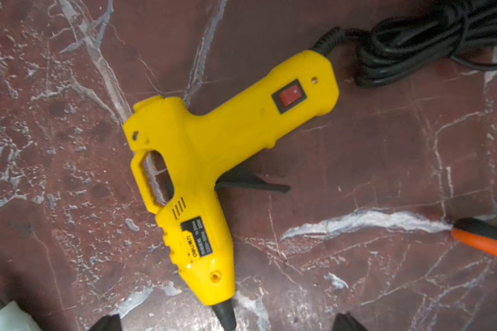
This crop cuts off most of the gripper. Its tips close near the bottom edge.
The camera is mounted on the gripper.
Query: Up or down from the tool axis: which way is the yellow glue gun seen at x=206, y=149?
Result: Up.
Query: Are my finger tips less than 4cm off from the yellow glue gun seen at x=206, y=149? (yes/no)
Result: No.
